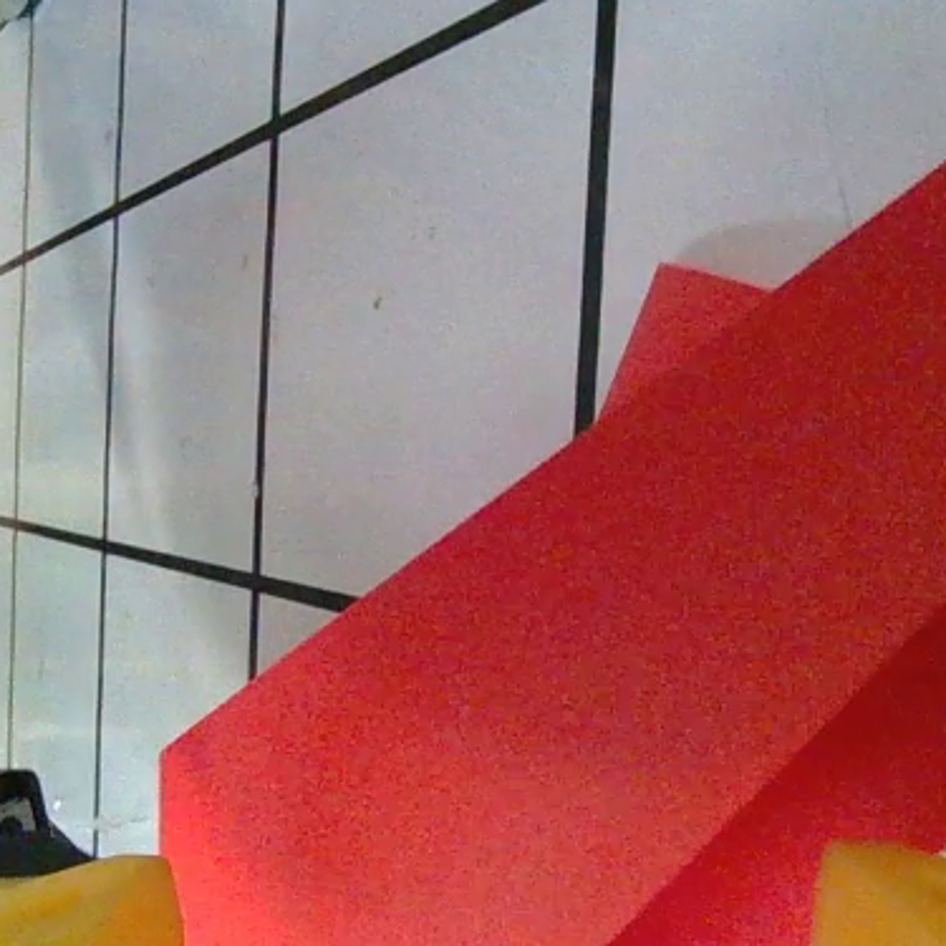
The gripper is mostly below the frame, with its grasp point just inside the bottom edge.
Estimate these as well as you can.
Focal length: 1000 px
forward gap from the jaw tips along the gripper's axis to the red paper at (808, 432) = 31 mm
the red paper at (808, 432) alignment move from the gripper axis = Right by 34 mm, up by 35 mm
